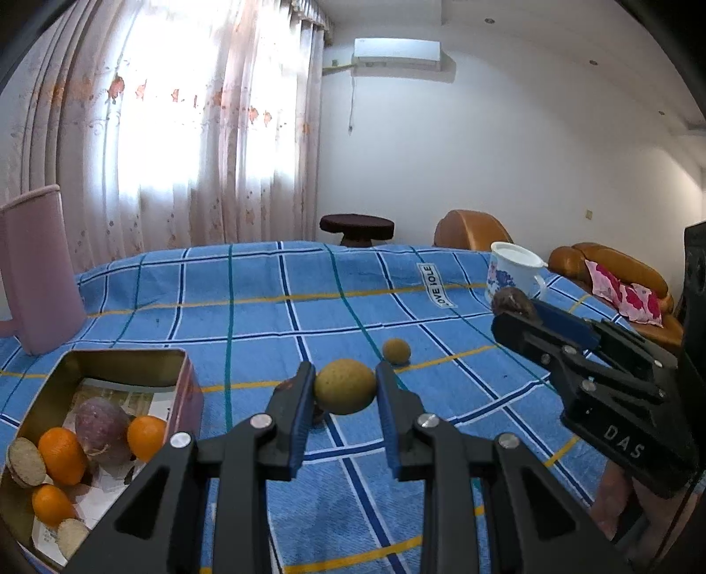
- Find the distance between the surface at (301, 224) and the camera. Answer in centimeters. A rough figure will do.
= 225
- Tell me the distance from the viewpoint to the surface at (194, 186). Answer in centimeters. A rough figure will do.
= 111
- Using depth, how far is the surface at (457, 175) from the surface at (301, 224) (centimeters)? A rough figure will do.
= 149
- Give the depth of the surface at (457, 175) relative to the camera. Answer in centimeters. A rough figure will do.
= 210
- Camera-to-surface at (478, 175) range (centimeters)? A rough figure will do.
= 204
